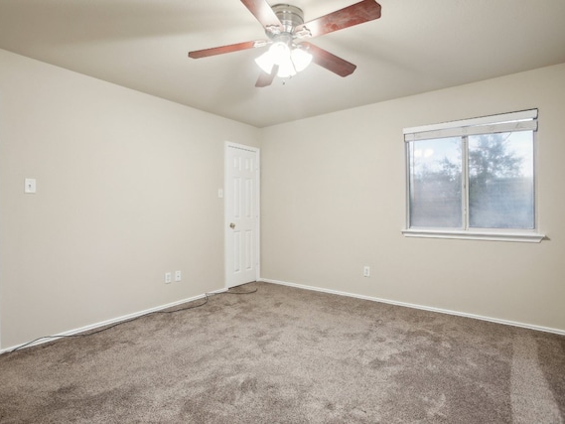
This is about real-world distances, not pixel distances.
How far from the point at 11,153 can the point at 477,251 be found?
4.37 meters

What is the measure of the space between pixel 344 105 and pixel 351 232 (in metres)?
1.61

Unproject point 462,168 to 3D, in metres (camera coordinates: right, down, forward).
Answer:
(1.93, -0.47, 3.47)

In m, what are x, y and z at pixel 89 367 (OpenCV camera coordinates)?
(-1.39, 1.13, 2.23)

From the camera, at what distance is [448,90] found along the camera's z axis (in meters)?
3.43

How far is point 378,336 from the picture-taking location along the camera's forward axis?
9.39 feet

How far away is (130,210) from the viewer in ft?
10.8

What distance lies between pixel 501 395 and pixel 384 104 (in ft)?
10.00

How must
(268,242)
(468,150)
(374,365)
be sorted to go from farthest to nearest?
(268,242)
(468,150)
(374,365)

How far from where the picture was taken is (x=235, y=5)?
1.98 m

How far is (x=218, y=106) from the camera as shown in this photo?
3903 millimetres

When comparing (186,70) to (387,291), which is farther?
(387,291)

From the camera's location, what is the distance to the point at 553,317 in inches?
117

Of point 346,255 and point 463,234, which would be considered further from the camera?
point 346,255

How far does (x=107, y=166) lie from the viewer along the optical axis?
10.2 feet

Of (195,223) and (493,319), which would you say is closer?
(493,319)

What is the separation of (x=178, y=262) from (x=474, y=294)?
3.28 meters

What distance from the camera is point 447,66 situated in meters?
2.89

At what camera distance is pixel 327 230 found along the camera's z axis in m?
4.33

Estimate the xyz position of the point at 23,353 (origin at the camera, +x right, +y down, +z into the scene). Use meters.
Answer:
(-2.06, 1.12, 2.44)

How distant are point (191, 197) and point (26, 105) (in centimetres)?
184

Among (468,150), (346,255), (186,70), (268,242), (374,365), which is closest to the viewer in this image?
(374,365)

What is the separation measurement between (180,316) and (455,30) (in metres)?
3.50
